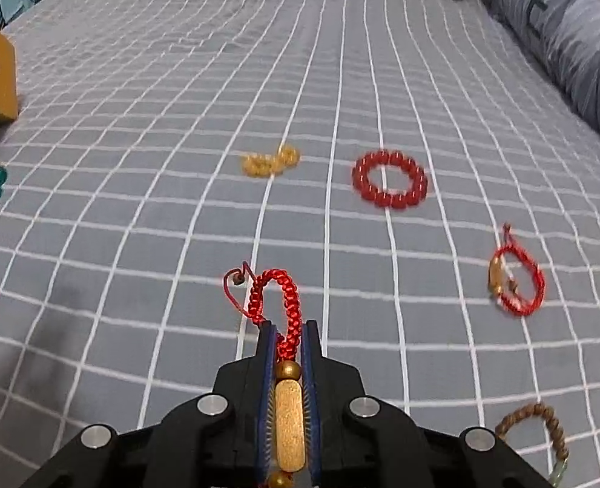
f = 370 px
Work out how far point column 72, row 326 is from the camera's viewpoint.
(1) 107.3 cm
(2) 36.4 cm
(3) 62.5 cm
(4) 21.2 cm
4

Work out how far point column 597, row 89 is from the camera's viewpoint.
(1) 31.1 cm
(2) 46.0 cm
2

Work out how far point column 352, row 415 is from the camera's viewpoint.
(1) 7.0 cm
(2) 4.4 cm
1

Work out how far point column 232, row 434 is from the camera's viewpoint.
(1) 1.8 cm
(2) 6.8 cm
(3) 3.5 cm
2

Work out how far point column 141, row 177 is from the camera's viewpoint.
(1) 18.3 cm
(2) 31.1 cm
2

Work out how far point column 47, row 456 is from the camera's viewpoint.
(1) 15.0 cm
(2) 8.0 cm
1

